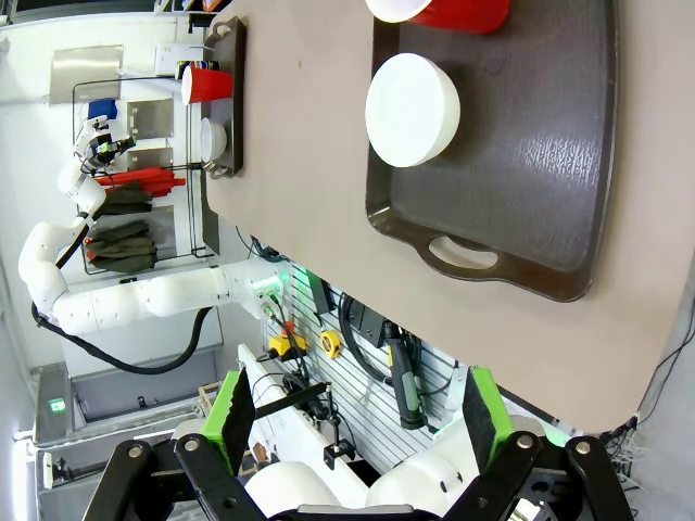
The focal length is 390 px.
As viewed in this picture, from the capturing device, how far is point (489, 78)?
1.073 ft

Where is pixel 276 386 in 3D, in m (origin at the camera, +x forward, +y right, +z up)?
(1.157, -0.220, -0.364)

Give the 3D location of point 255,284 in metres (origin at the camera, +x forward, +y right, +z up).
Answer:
(1.076, -0.258, -0.046)

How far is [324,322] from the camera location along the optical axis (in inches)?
38.35

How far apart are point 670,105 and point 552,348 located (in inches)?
9.37

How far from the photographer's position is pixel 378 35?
15.98 inches

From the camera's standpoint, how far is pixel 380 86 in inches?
14.70

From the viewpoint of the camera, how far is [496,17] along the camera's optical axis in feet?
0.952

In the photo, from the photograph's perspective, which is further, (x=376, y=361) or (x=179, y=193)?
(x=179, y=193)

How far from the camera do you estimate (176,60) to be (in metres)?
3.544

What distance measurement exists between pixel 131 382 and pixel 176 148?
3068 millimetres

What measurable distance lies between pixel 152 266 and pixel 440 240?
4238 millimetres

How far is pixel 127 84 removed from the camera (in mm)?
3349

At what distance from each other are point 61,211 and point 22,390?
221.1cm

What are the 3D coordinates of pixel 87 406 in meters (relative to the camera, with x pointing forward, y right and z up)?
(4.199, -3.470, -1.838)

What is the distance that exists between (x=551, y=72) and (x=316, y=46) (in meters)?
0.398

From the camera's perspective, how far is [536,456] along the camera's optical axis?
10.0cm

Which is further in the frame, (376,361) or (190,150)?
(190,150)

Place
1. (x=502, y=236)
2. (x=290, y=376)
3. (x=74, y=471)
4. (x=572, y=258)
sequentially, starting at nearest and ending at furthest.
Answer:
(x=572, y=258)
(x=502, y=236)
(x=74, y=471)
(x=290, y=376)

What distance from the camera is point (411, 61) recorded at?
0.332 metres

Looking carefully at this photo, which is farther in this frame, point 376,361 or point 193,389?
point 193,389

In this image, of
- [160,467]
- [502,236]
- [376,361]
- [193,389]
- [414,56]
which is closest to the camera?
[160,467]

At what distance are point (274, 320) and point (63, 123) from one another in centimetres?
377.8
